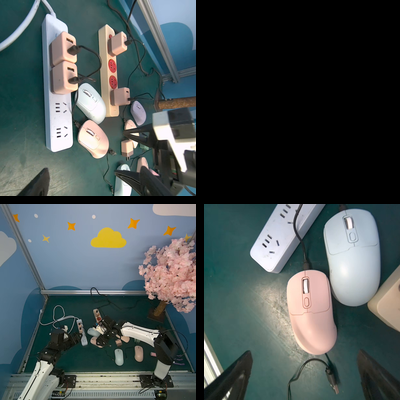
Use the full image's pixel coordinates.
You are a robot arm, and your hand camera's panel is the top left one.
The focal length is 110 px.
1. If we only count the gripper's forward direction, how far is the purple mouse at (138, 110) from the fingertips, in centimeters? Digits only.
30.6
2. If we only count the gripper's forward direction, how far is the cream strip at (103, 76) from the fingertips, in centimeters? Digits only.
24.8
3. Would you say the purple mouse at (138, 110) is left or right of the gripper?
right
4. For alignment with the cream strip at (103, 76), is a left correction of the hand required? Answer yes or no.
no
